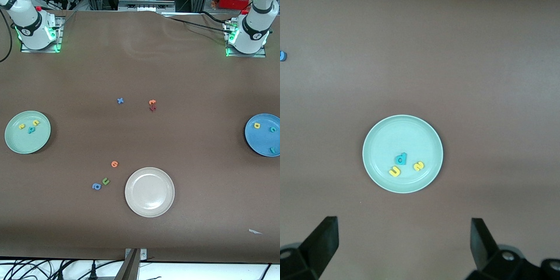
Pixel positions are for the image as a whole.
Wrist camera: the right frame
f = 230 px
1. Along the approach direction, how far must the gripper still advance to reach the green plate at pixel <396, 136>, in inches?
16.1 inches along the approach axis.
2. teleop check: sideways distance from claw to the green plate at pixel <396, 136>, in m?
I'd say 0.047 metres to the left.
